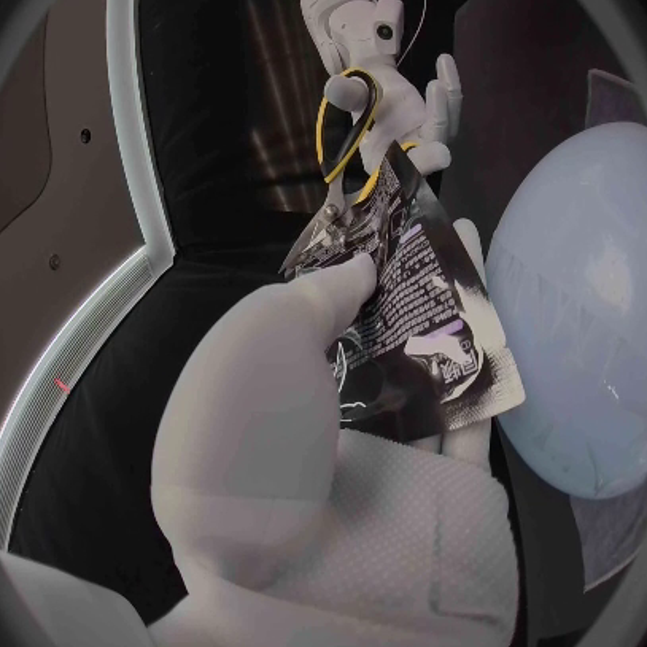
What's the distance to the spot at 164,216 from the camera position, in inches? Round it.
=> 44 in
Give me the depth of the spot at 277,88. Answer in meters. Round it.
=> 0.83 m
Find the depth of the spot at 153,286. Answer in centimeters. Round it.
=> 121 cm
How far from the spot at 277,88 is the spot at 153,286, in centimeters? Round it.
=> 127 cm
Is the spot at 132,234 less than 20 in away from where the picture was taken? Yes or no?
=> No
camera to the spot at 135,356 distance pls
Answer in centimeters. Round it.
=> 87 cm
